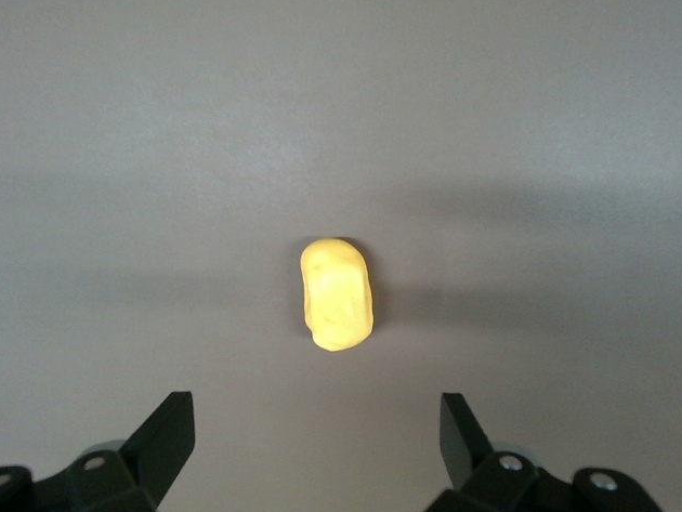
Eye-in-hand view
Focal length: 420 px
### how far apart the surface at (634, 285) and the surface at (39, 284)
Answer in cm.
about 52.1 cm

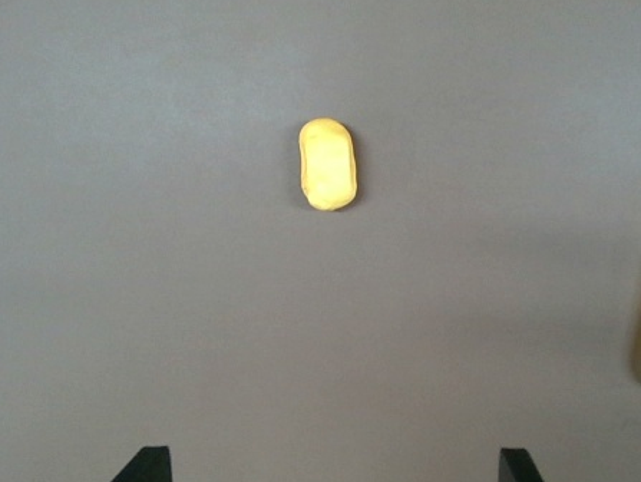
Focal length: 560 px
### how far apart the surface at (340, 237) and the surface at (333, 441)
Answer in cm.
about 24.1 cm

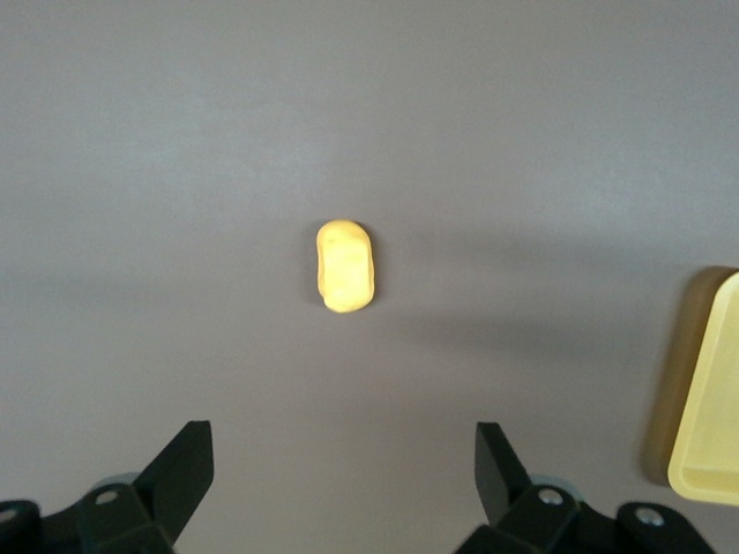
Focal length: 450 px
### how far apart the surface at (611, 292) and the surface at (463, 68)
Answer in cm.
about 27.5 cm

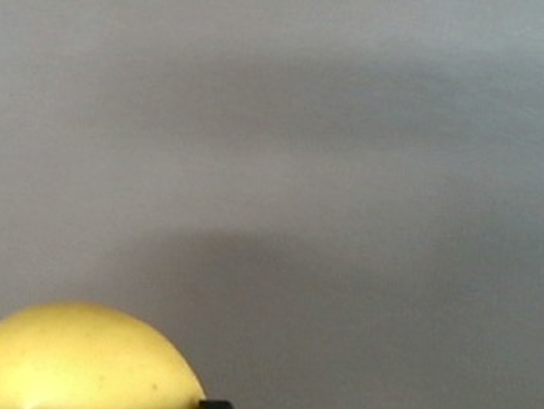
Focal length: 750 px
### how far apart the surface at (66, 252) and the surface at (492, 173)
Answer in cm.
about 15.1 cm

